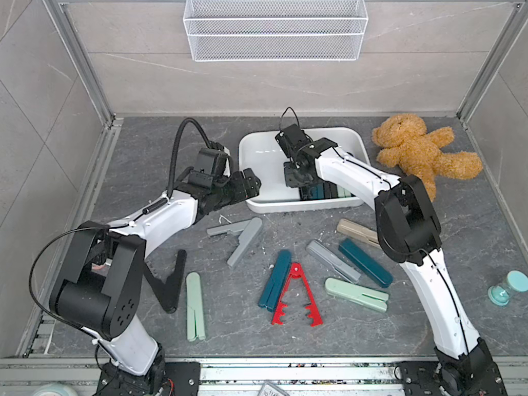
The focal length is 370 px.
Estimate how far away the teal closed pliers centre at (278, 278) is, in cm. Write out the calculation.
Endpoints: (267, 308), (288, 249)
Physical span ≈ 14.5 cm
Span in pixels = √((288 − 267)² + (308 − 249)²) = 63 px
Depth = focal length × physical span / span in pixels = 370 × 14.5 / 63 = 85.2 cm
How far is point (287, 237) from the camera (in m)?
0.959
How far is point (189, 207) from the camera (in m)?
0.656
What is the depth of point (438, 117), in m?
1.255
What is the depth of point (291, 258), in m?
0.913
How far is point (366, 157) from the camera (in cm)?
103.4
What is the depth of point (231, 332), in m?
0.818
